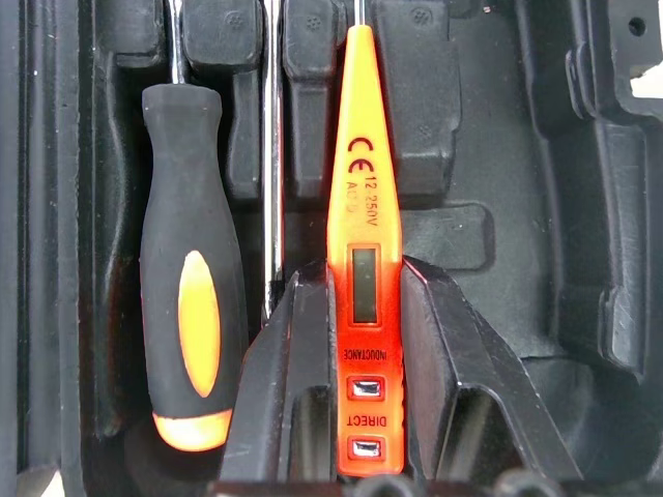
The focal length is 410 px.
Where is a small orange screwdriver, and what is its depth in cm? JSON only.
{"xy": [363, 185], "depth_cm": 9.2}
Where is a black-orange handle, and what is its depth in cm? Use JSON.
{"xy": [191, 300], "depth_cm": 8.7}
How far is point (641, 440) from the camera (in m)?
0.099
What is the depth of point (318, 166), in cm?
9.9
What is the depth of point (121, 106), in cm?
9.3
